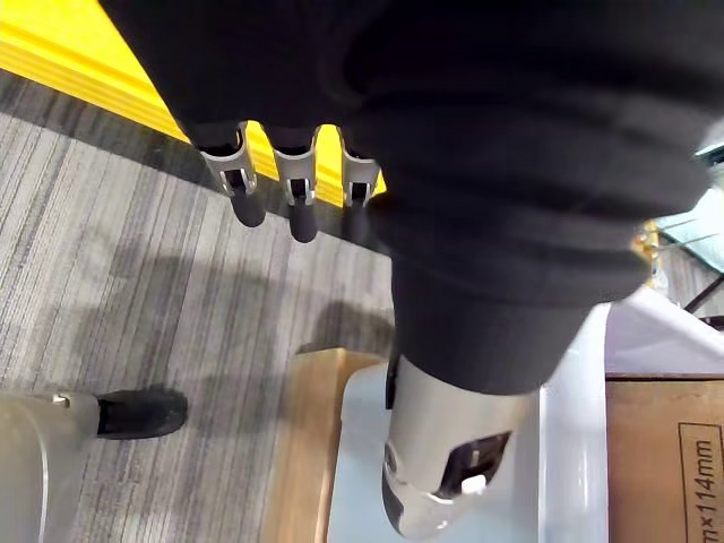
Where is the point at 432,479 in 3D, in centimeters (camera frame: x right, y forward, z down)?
(1.8, 9.8, 5.6)

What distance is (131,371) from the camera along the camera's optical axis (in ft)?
1.59

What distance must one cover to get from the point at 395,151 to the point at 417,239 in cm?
1.7

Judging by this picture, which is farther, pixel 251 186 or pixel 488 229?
pixel 251 186

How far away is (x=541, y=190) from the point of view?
0.183 feet

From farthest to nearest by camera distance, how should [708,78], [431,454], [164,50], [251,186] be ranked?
[251,186], [431,454], [164,50], [708,78]

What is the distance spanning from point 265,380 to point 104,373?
215 mm

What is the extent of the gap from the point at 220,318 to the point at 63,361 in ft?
0.64

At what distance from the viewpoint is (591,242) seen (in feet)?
0.20

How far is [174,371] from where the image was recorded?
50.7 centimetres

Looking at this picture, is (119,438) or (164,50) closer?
(164,50)

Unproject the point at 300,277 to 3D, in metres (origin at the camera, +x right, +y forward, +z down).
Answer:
(-0.128, 0.624, -0.010)

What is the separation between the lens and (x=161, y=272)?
52.1 centimetres

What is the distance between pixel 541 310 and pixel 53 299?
0.60 meters

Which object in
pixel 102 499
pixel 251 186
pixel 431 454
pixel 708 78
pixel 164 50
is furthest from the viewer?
pixel 102 499

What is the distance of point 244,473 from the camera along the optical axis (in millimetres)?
521

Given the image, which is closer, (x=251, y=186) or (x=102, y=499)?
(x=251, y=186)

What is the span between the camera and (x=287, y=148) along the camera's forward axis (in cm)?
14.8

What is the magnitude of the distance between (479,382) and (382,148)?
56 millimetres

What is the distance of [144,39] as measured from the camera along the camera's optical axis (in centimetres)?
6.8

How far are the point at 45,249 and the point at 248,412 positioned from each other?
0.36 m

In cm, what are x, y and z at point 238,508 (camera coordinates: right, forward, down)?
(-19.6, 50.9, 33.3)

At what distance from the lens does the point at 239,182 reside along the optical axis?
0.525ft
